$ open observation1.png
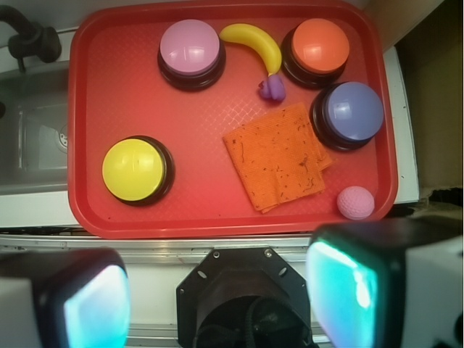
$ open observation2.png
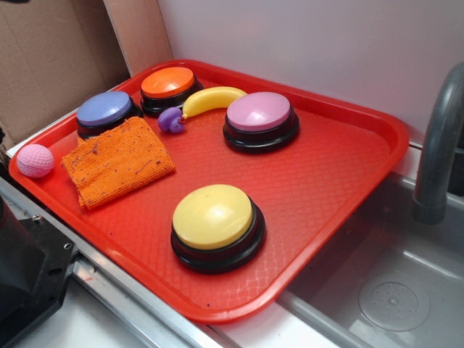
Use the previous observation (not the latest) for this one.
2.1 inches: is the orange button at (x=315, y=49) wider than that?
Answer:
yes
